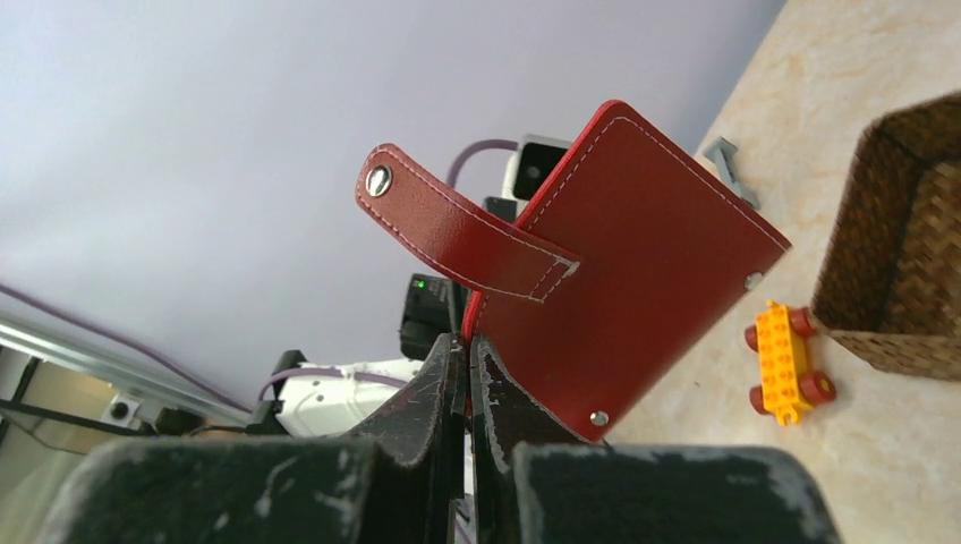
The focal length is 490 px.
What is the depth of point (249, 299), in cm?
75.1
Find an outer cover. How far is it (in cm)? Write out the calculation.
Pixel: (605, 280)
Endpoints: (464, 317), (653, 127)
Size in the image = √((653 − 464)² + (317 − 127)²) = 268 px
Physical size ≈ 7.5 cm
Distance from the camera = focal length × physical size / size in the image = 490 × 7.5 / 268 = 13.7 cm
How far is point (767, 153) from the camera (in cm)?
60.5
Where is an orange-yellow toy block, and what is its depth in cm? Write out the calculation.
Pixel: (796, 388)
Endpoints: (764, 312), (801, 419)
Size in the image = √((801 − 764)² + (419 − 312)²) = 113 px
Physical size ≈ 10.2 cm
Distance from the camera = focal length × physical size / size in the image = 490 × 10.2 / 113 = 44.2 cm
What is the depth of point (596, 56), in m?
0.742
